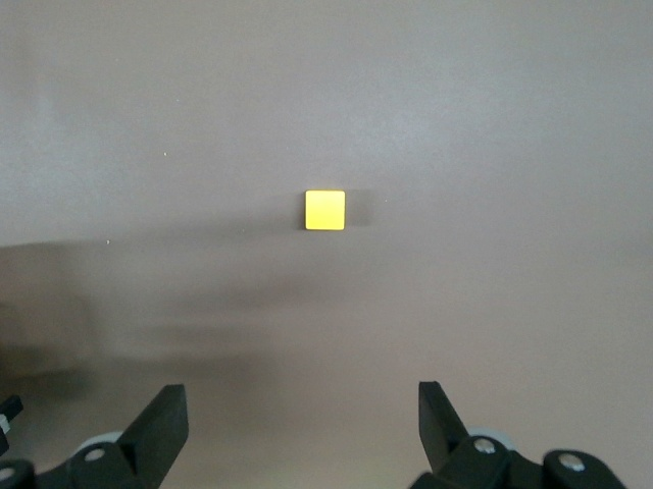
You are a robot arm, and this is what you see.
Where in the image do you see the block, and how far from the camera (in centimetres)? Answer unknown if you can't see it. -> (324, 211), 51.6 centimeters
